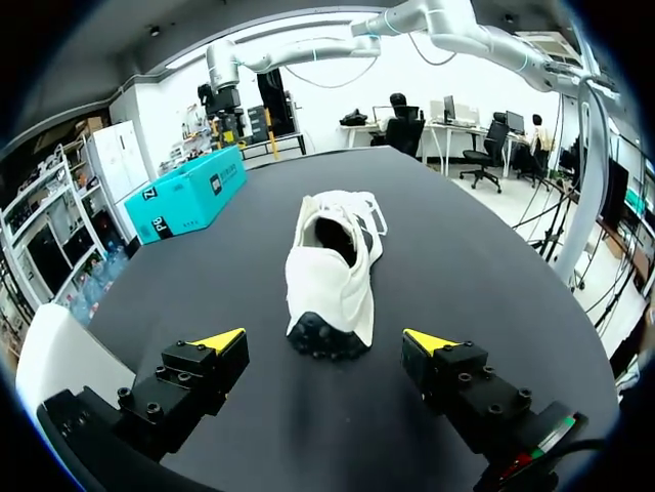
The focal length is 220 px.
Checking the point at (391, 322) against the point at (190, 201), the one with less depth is the point at (391, 322).
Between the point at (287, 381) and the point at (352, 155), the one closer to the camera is the point at (287, 381).
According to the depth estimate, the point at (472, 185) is 231 centimeters from the camera.
